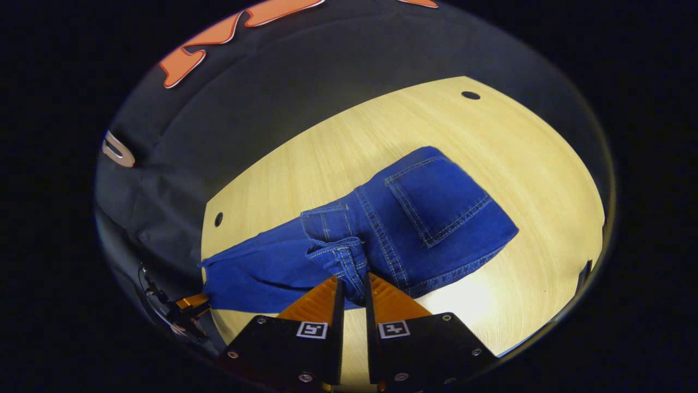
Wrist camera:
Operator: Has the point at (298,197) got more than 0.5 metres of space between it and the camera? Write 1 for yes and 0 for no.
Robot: 0
